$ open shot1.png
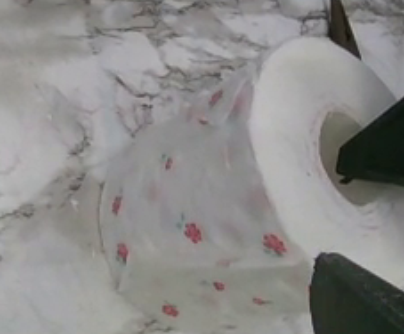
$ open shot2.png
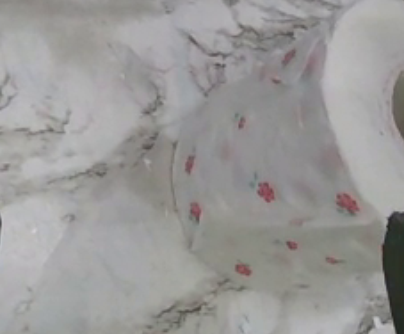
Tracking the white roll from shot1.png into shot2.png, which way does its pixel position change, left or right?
Right.
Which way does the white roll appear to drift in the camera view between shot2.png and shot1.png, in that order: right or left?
Left.
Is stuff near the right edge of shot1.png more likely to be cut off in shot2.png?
Yes.
